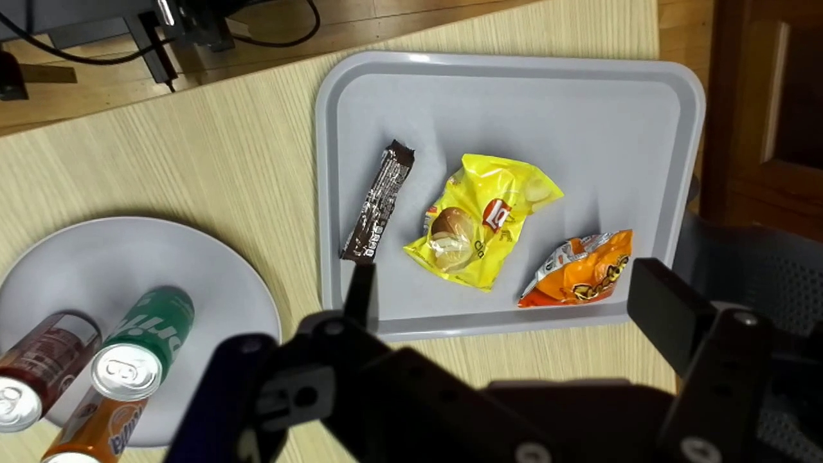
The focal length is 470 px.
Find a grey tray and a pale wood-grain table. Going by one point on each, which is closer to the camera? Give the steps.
Grey tray: pixel (546, 116), depth: about 49.1 cm
Pale wood-grain table: pixel (213, 154), depth: about 44.4 cm
Comparison: 44.4 < 49.1
Answer: pale wood-grain table
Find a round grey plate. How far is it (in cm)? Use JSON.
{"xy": [222, 301], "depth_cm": 48.7}
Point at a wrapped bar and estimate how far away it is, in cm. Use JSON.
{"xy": [379, 202], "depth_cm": 45.8}
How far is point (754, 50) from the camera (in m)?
1.18
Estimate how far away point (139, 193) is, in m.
0.44
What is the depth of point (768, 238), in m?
0.79
